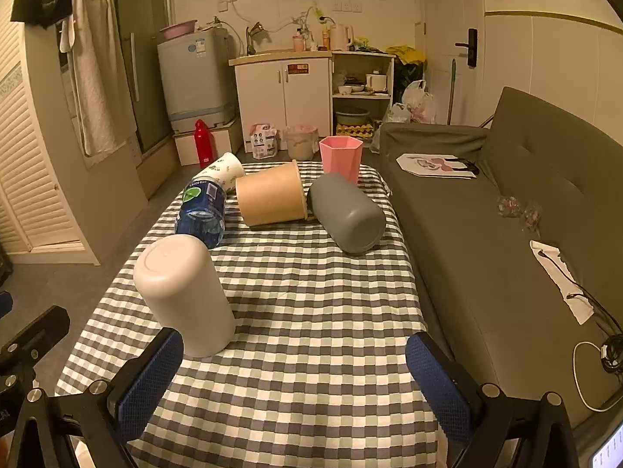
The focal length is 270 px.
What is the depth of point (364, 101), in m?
1.903
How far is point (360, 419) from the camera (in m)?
0.181
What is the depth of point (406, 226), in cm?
90.5
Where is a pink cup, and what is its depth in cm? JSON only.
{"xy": [340, 153], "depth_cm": 37.5}
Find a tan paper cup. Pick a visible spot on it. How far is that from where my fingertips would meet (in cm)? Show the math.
Where the fingertips would meet: pixel (297, 327), depth: about 12.9 cm
Tan paper cup: pixel (270, 196), depth: about 34.4 cm
Forward = object depth - fingertip depth = 34.4 - 12.9 = 21.5 cm
Right of the fingertips: about -3.4 cm
Down from the fingertips: about -11.1 cm
Straight-line distance = sqrt(forward^2 + right^2 + down^2) = sqrt(21.5^2 + (-3.4)^2 + (-11.1)^2) = 24.4 cm
